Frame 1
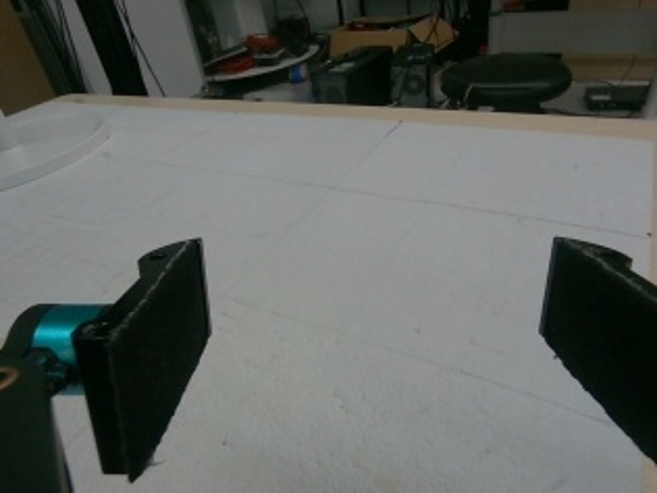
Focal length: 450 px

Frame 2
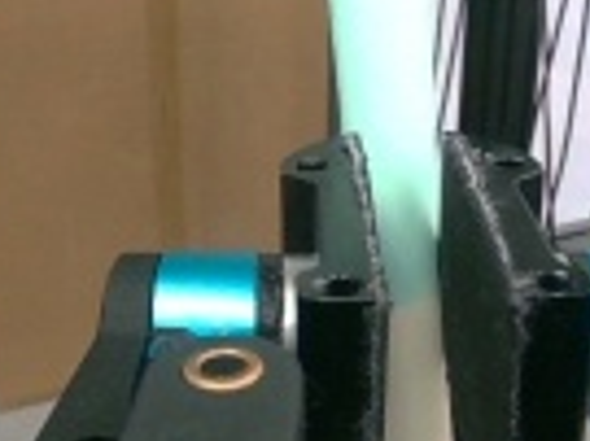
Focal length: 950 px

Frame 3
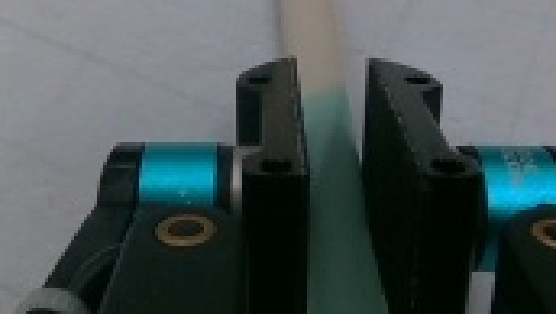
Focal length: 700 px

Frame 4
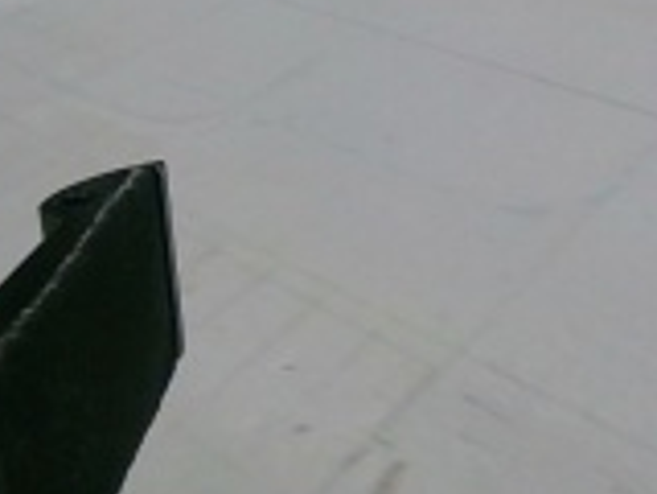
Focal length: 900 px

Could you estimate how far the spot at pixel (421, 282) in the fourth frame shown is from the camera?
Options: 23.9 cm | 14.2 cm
23.9 cm
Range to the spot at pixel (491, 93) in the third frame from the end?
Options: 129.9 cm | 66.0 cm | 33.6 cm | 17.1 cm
129.9 cm
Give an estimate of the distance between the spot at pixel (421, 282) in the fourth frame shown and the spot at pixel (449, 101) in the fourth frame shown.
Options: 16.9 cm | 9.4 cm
9.4 cm
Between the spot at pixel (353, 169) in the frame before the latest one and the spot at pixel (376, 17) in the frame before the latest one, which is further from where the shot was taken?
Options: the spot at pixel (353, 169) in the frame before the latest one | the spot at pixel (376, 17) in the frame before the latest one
the spot at pixel (376, 17) in the frame before the latest one
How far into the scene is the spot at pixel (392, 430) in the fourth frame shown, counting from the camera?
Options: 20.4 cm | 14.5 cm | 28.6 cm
20.4 cm
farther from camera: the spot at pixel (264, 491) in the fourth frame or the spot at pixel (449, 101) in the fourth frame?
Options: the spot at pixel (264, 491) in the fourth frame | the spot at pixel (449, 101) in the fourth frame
the spot at pixel (449, 101) in the fourth frame
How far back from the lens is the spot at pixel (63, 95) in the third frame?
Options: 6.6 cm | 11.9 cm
11.9 cm
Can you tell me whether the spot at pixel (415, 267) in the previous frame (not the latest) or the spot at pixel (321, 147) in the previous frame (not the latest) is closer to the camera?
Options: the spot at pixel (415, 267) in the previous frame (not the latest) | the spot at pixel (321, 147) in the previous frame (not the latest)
the spot at pixel (415, 267) in the previous frame (not the latest)
